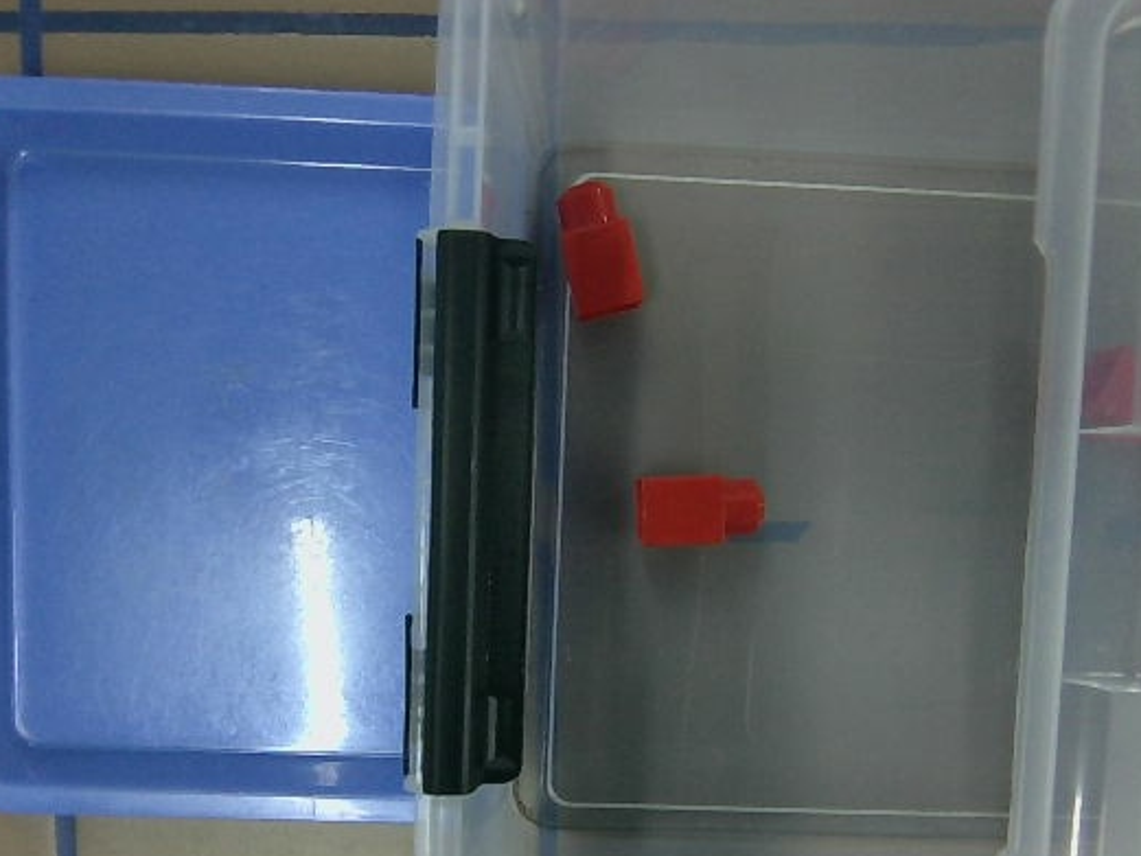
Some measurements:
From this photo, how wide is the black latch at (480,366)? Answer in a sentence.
Width-wise, the black latch at (480,366) comes in at 3.3 cm.

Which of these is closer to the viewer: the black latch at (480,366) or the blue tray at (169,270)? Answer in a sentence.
Of the blue tray at (169,270) and the black latch at (480,366), the one nearer the lens is the black latch.

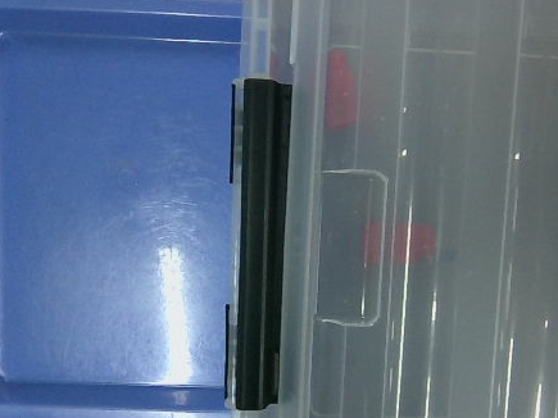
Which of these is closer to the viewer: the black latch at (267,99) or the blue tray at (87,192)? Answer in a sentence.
Of the blue tray at (87,192) and the black latch at (267,99), the one nearer the lens is the black latch.

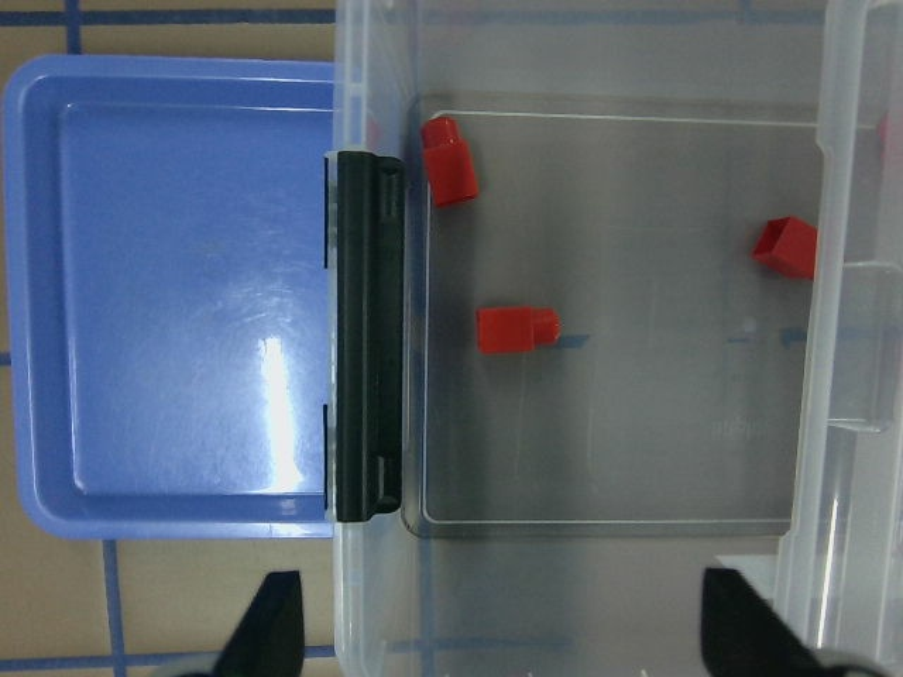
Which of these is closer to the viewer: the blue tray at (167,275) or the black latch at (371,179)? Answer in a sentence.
Of the black latch at (371,179) and the blue tray at (167,275), the one nearer the lens is the black latch.

